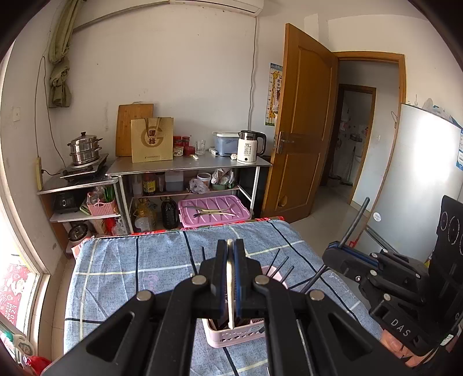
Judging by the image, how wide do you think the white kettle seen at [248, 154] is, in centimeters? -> 20.9 centimeters.
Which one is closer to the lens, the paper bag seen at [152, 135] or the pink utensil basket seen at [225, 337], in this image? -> The pink utensil basket.
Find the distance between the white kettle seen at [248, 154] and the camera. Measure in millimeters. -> 1251 millimeters.
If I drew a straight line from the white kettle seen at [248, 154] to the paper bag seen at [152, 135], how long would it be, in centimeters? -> 70.3 centimeters.
